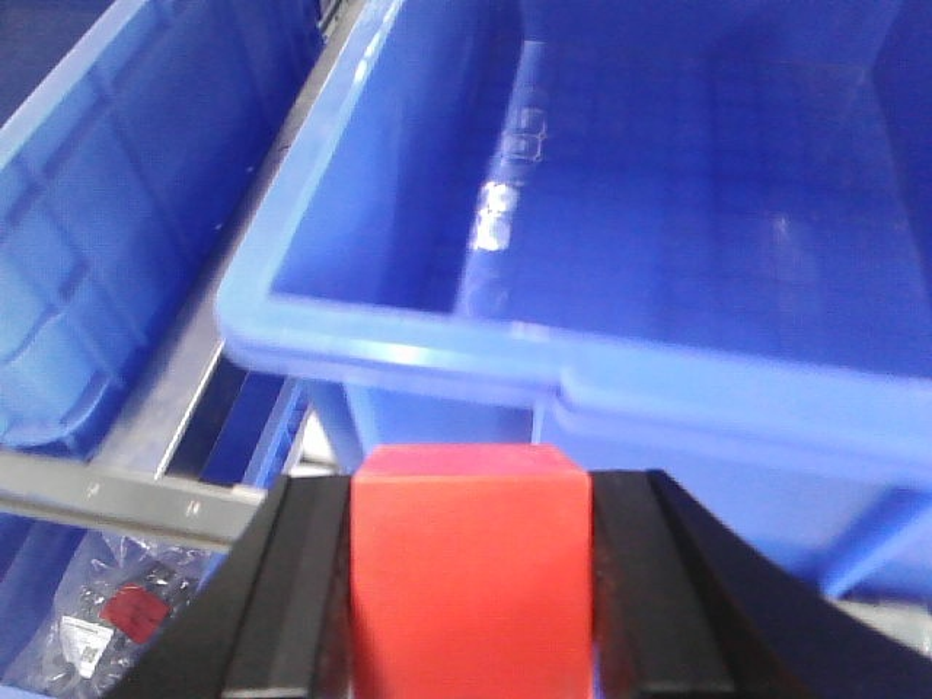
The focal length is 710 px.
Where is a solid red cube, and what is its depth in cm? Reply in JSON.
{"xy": [474, 535], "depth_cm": 9.6}
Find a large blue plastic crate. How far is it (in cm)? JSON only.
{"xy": [622, 233], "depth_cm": 48.7}
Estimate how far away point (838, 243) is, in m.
0.474
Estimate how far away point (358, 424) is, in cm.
28.1
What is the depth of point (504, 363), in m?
0.221
